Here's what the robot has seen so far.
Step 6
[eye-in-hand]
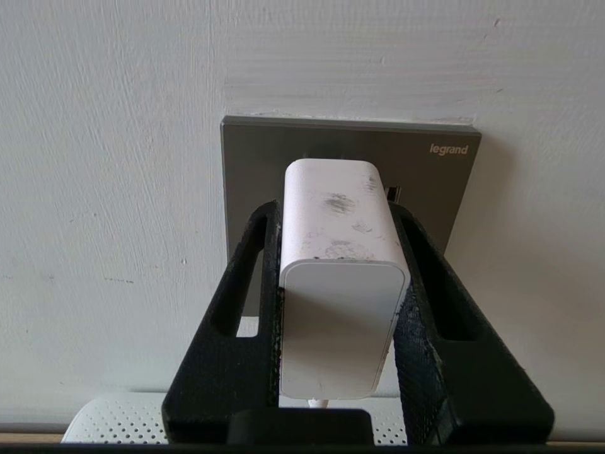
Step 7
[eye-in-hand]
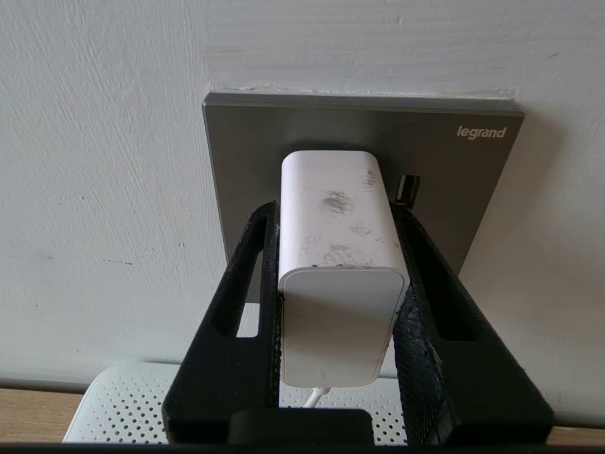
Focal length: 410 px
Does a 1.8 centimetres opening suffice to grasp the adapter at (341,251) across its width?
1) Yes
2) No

2) No

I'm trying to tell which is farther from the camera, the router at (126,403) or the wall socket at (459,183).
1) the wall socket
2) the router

2) the router

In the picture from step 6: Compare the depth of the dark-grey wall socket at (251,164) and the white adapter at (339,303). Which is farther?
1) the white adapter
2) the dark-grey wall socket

2) the dark-grey wall socket

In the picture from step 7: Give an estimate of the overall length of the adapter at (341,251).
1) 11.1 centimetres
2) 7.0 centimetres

2) 7.0 centimetres

